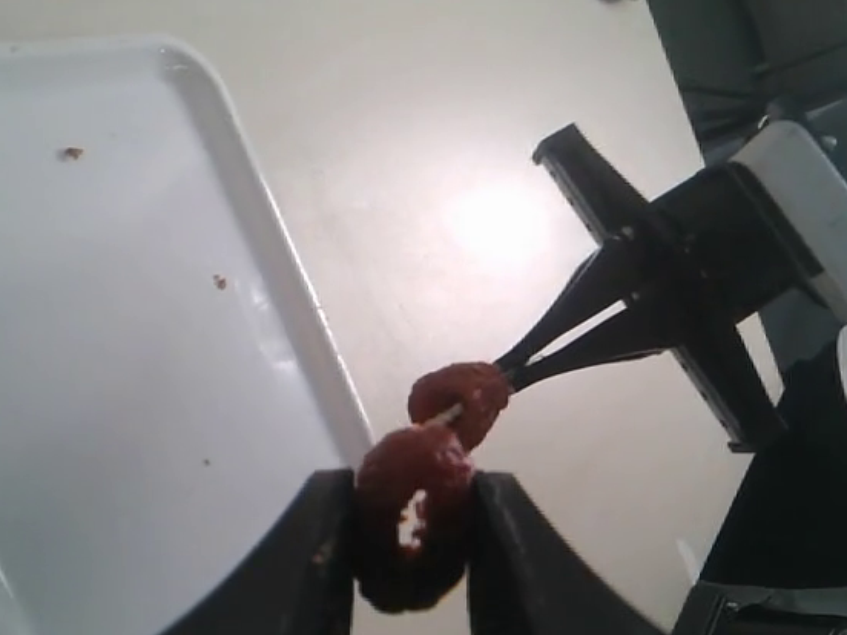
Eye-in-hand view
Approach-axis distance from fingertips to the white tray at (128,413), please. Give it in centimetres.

17.2cm.

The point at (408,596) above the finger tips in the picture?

No.

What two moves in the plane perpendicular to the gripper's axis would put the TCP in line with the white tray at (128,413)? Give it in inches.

Left by 4.5in and down by 2.7in.

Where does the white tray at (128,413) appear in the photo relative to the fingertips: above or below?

Above.

